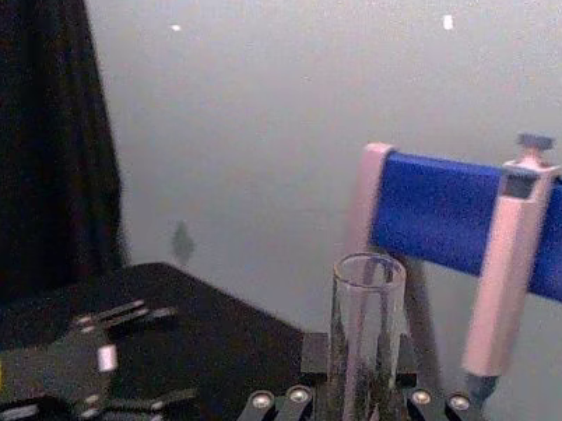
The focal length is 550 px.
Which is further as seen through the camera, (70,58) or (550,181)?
(70,58)

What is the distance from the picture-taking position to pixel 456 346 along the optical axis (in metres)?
0.523

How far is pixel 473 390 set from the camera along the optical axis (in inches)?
12.28

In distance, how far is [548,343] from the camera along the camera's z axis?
44.7cm

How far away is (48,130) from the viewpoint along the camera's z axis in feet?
3.243

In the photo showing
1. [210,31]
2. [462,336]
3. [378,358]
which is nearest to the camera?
[378,358]

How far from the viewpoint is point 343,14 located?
1.747 feet

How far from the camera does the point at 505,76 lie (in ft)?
1.376

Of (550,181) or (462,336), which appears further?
(462,336)

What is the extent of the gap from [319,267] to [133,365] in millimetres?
239

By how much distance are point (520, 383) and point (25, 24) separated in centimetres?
91.3

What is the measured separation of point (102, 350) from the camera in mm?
415

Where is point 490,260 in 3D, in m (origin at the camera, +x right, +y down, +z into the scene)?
(0.116, 0.028, 0.298)

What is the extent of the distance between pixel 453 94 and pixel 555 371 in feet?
0.816

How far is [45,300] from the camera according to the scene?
0.832 m

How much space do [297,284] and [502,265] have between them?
0.426 metres

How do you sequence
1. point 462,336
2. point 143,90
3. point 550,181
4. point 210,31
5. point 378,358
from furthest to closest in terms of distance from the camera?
point 143,90, point 210,31, point 462,336, point 550,181, point 378,358

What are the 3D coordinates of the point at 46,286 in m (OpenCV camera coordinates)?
(-0.417, 0.134, 1.036)

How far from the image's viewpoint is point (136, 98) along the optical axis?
902 mm

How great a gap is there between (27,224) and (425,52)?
2.579ft

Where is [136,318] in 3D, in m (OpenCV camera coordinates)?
(-0.113, 0.084, 0.450)

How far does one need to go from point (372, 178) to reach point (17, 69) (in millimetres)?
770

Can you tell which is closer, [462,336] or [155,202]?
[462,336]
